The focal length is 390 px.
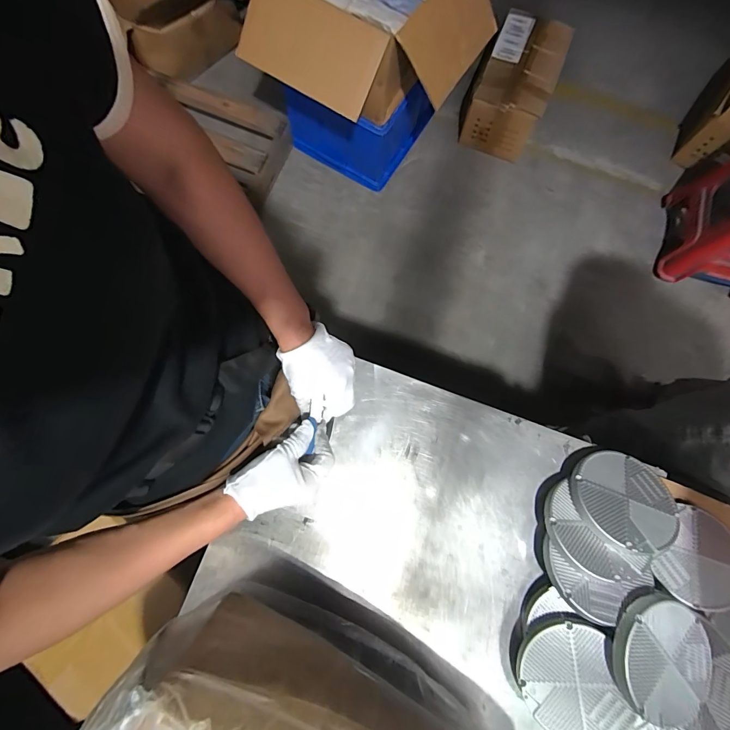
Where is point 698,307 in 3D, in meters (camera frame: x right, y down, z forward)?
(1.435, -0.247, 1.658)

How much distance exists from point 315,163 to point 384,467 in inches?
54.17

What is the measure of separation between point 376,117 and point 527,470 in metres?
1.141

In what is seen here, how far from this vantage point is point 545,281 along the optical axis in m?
1.500

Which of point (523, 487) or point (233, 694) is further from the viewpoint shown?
point (523, 487)

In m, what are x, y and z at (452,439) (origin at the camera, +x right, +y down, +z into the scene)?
(0.136, 0.116, 0.601)

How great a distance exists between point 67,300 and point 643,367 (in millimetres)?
1647

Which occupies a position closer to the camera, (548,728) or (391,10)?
(548,728)

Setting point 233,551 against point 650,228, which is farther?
point 650,228

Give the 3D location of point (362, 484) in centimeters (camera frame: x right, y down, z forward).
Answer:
(-0.4, 18.1, 58.7)

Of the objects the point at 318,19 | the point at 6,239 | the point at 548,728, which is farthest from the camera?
the point at 318,19

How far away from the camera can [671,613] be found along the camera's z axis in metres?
0.495

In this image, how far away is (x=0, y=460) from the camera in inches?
7.12

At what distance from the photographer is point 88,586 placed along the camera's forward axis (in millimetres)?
322

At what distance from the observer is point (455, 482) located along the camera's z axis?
1.941 feet

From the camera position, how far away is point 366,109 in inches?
47.21

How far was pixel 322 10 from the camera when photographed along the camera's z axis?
3.394ft

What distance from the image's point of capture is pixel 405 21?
3.613 ft

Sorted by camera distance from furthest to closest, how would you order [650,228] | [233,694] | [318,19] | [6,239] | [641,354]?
[650,228] → [641,354] → [318,19] → [233,694] → [6,239]

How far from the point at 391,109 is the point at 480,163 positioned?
0.532m

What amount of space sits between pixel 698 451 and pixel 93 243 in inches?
35.23

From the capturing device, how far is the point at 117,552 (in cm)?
34.5

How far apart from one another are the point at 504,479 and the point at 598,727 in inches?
12.42
